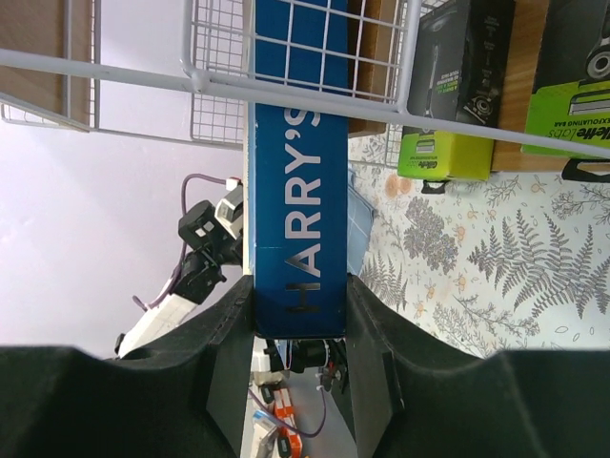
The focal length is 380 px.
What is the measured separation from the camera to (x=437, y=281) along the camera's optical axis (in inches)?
19.42

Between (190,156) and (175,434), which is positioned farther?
(190,156)

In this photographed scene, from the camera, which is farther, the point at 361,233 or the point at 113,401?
the point at 361,233

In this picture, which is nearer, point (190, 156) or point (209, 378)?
point (209, 378)

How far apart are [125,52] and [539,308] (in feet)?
2.840

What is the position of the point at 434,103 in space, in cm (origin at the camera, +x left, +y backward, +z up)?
(-13.9, -40.3, 14.0)

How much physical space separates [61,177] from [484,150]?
2.831 feet

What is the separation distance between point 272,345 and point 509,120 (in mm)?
579

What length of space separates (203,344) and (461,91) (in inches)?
14.77

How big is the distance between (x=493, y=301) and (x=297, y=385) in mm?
776

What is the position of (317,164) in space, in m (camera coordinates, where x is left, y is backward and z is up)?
(-0.004, -0.131, 0.024)

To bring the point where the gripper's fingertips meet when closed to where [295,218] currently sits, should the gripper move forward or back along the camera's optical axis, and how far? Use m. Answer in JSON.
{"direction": "back", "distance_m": 0.019}

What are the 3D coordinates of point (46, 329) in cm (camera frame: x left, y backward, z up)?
(65.7, -93.9, -24.4)

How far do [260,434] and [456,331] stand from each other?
762 millimetres

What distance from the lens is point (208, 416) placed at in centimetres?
6.8

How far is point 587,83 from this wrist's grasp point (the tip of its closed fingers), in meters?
0.248

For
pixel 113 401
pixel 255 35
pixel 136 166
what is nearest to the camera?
pixel 113 401

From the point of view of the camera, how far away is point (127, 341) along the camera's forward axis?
676 mm

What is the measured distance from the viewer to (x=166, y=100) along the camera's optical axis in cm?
83.6

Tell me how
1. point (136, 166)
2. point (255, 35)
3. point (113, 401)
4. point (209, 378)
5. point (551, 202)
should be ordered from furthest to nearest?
point (136, 166), point (551, 202), point (255, 35), point (209, 378), point (113, 401)

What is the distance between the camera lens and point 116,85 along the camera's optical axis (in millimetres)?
799

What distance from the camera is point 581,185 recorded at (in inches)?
12.41

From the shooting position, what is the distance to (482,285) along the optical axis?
0.418 m

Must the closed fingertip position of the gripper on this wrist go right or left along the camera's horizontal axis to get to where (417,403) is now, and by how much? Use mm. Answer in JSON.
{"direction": "right", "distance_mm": 17}

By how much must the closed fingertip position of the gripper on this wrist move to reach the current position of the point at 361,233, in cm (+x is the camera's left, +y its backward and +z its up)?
(-10.6, -54.9, 1.9)

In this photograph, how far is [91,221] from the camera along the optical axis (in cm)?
88.3

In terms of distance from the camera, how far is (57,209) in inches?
33.66
